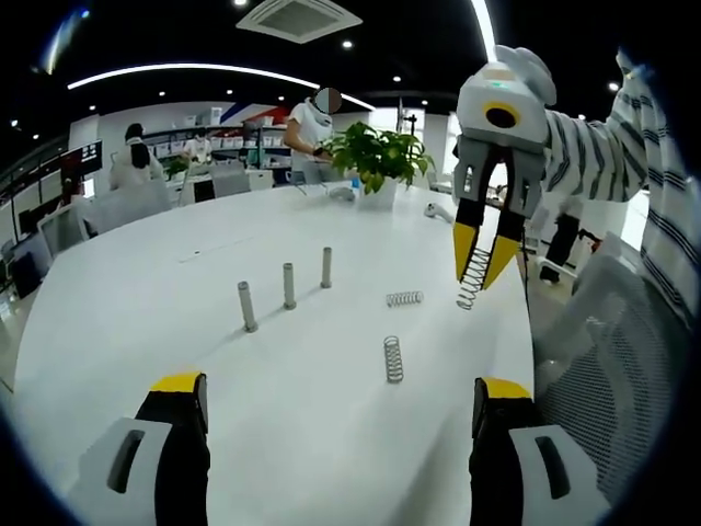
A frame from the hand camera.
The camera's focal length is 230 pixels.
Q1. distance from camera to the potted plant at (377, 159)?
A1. Roughly 72.5cm.

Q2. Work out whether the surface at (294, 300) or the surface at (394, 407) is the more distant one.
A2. It's the surface at (294, 300).

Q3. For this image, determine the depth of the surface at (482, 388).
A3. Estimated at 8.7cm.

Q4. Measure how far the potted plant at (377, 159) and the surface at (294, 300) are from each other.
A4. 63.8cm or so.

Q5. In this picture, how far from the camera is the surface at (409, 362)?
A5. Around 21.8cm.

